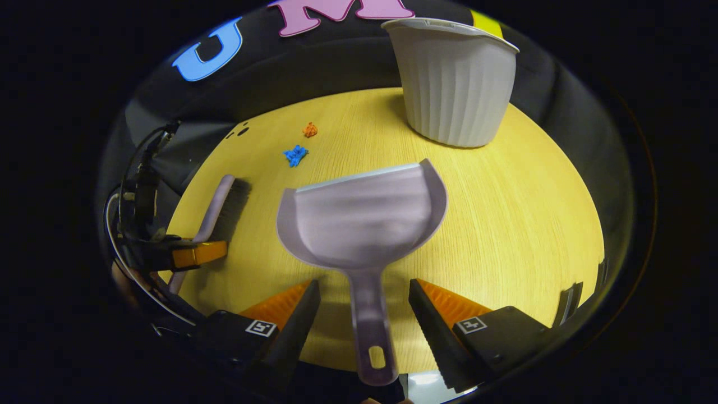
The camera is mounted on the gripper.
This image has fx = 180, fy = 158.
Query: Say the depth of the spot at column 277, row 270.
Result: 201 millimeters.
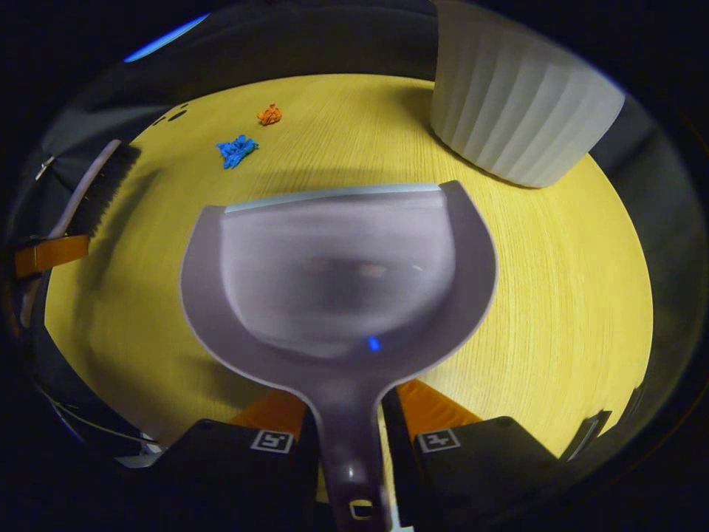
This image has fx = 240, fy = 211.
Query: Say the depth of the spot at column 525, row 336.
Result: 137 millimeters.
